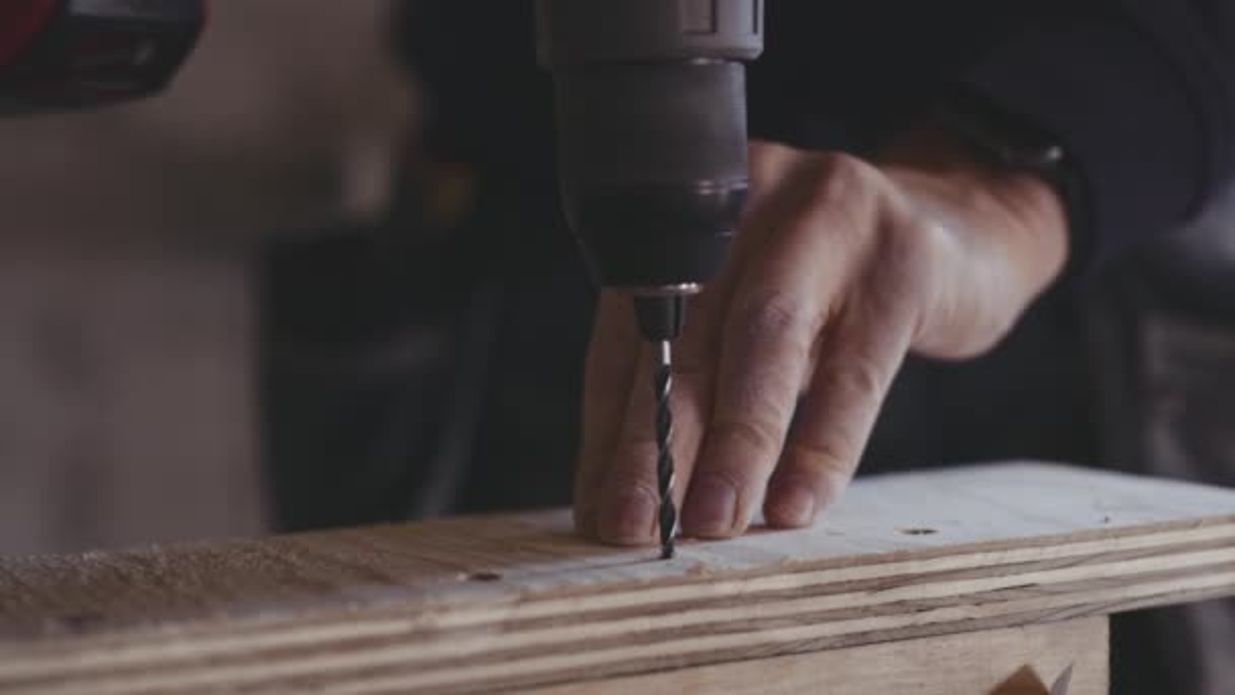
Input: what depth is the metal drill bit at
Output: 673 millimeters.
